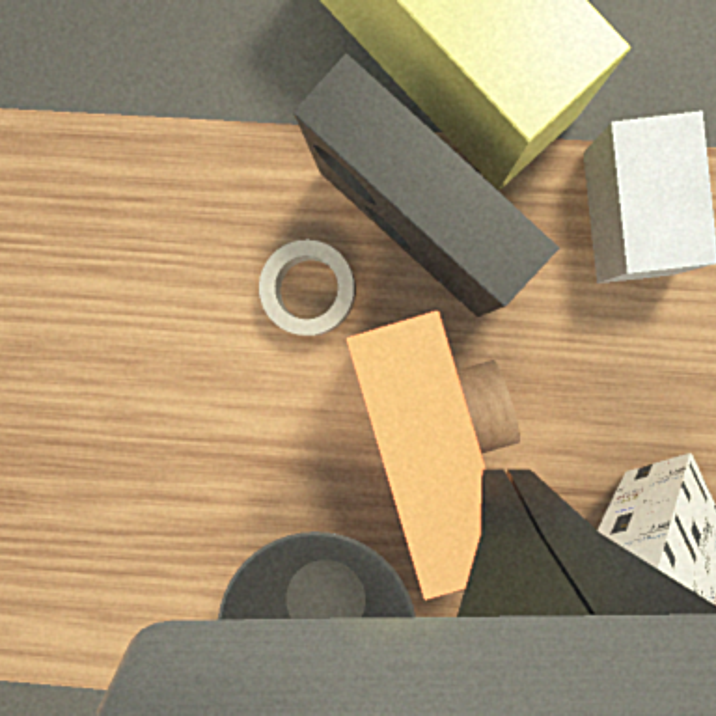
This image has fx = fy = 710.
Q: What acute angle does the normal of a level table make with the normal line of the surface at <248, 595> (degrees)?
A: roughly 61°
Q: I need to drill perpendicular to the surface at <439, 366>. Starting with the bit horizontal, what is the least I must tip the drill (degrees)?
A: roughly 90°
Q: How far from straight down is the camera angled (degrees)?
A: roughly 3°
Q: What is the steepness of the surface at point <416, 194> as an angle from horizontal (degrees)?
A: roughly 0°
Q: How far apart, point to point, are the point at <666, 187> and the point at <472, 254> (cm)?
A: roughly 10.8 centimeters
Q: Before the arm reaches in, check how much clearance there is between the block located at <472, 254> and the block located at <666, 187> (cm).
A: roughly 3.9 centimeters
